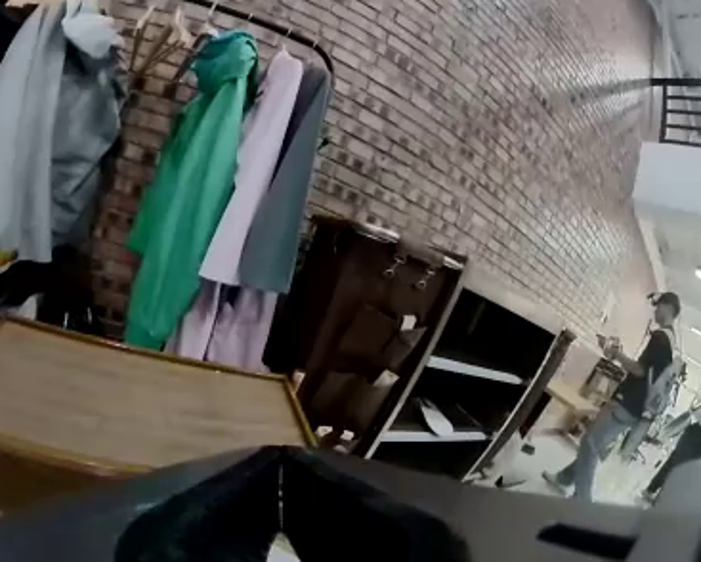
sensor-to-spot at (499, 442) distance ... 51.3 inches
distance camera to the spot at (482, 186) ... 56.4 inches
distance from the spot at (453, 272) to the spot at (499, 442) ... 42.3 inches
the spot at (453, 272) depth estimate ... 31.2 inches
estimated 3D distance, the spot at (514, 471) to the spot at (482, 186) ... 80.9 inches
the spot at (149, 427) depth value ... 12.7 inches
which nearer the spot at (67, 161) or the spot at (514, 471) ... the spot at (67, 161)
